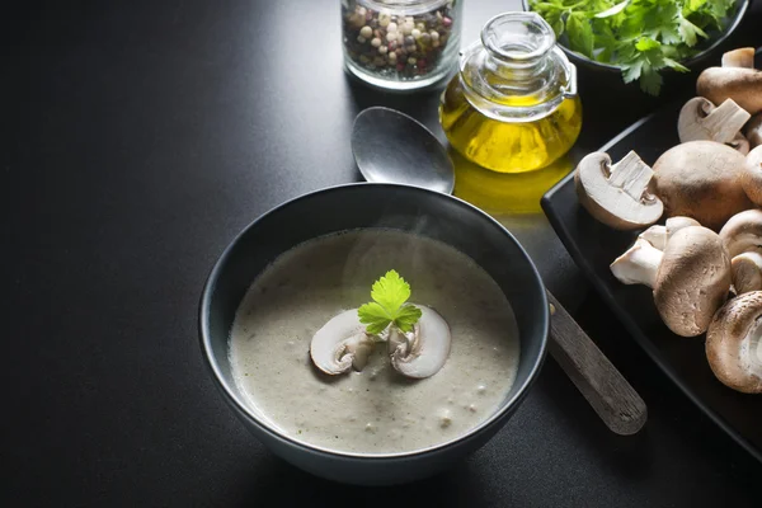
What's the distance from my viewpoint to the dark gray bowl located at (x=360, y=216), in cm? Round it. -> 61 centimetres.
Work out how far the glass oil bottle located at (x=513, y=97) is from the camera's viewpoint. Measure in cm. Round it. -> 67 centimetres.
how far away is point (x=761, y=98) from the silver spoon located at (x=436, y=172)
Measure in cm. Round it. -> 15 centimetres.
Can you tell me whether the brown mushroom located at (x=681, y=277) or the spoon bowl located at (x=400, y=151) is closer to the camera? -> The brown mushroom.
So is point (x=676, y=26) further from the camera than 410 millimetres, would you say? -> Yep.
